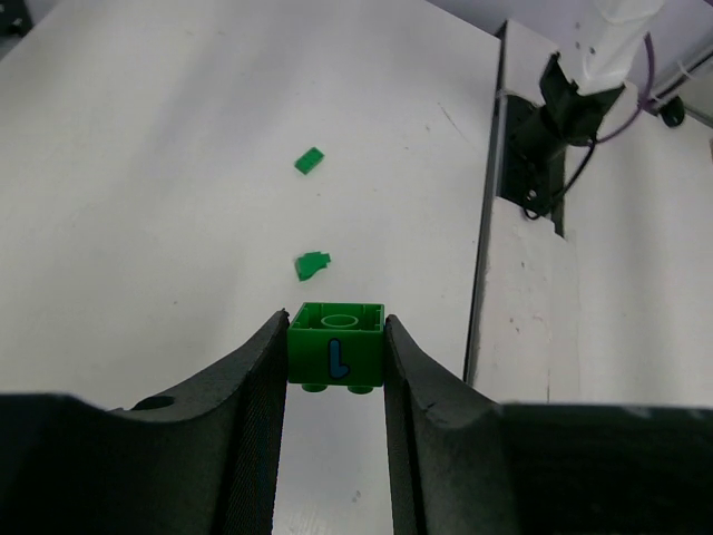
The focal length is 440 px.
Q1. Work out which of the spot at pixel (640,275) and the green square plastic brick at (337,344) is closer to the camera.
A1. green square plastic brick at (337,344)

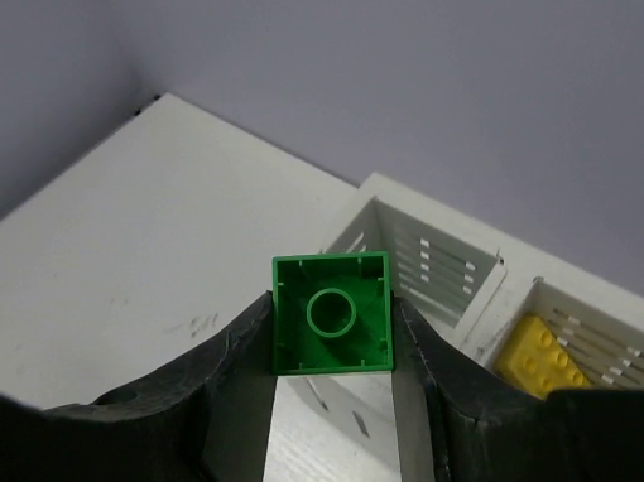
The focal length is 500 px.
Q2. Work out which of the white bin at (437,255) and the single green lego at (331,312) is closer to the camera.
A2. single green lego

